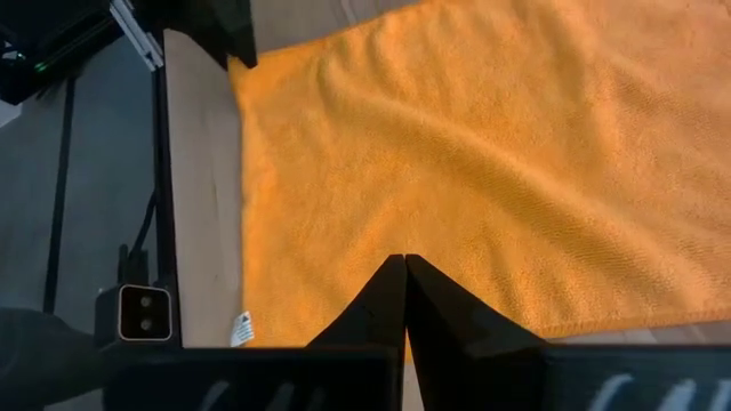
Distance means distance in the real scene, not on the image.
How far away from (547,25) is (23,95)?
2.306 feet

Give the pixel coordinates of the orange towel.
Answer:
(458, 171)

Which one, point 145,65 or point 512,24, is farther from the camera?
point 145,65

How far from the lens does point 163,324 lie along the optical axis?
291 mm

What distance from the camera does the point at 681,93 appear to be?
9.28 inches

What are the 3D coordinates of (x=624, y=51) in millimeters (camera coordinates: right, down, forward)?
(176, -109, 258)

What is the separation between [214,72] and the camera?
0.409m

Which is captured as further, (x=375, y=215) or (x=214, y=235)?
(x=214, y=235)

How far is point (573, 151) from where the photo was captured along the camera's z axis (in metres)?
0.246

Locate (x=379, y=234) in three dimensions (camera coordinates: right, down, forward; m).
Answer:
(0.005, 0.021, 0.274)

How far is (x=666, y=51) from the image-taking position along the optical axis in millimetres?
248

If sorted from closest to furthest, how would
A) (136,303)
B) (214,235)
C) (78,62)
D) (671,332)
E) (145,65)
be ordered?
(671,332), (136,303), (214,235), (145,65), (78,62)

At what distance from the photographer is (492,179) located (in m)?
0.258

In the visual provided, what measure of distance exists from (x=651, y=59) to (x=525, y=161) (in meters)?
0.108

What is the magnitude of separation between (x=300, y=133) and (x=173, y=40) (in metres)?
0.266

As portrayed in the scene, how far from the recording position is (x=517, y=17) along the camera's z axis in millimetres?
298

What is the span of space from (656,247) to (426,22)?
0.821 feet

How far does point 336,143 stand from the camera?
317 millimetres
